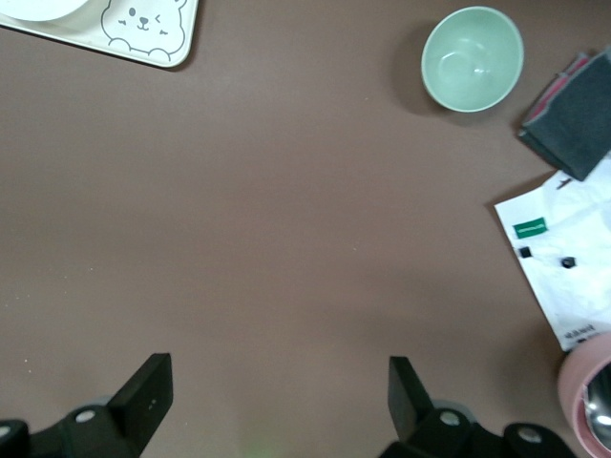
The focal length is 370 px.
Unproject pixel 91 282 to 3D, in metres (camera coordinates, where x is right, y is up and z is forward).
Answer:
(-0.342, -0.082, 0.578)

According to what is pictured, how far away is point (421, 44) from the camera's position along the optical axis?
49.2cm

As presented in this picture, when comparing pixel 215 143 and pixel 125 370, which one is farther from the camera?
pixel 125 370

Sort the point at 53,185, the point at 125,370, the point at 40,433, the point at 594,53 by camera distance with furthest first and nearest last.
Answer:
the point at 125,370
the point at 53,185
the point at 594,53
the point at 40,433

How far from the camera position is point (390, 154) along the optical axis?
52.2 cm

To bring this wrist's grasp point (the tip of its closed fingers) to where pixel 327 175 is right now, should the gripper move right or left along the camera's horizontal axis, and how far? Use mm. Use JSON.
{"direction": "right", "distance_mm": 39}

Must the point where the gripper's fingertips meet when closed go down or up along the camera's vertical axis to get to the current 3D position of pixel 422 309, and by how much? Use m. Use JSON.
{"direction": "down", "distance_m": 0.062}

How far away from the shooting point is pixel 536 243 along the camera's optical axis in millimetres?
534

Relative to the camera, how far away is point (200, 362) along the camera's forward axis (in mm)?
601

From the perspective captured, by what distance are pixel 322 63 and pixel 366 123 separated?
0.331 ft

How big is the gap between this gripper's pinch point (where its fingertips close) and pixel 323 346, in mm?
442

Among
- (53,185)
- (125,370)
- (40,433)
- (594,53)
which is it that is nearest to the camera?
(40,433)

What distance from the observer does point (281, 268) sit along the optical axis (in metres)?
0.563

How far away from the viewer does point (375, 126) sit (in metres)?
0.515

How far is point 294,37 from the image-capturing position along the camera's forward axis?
19.56 inches

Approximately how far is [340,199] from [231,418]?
411 millimetres

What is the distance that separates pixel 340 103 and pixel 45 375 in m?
0.653

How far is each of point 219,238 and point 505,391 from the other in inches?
20.33

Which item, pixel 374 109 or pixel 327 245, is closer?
pixel 374 109

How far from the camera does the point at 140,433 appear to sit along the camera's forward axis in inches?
4.79

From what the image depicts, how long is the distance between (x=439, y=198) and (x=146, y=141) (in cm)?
43.2

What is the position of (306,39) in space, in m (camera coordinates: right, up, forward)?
(-0.001, 0.258, 0.497)

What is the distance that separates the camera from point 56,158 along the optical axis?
54.1 centimetres

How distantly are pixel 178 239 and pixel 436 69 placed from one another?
43.9 centimetres

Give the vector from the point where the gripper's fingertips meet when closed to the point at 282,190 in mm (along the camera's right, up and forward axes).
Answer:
(-27, 118, 375)

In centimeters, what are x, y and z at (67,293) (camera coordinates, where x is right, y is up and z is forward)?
(-38.3, -10.0, 58.3)
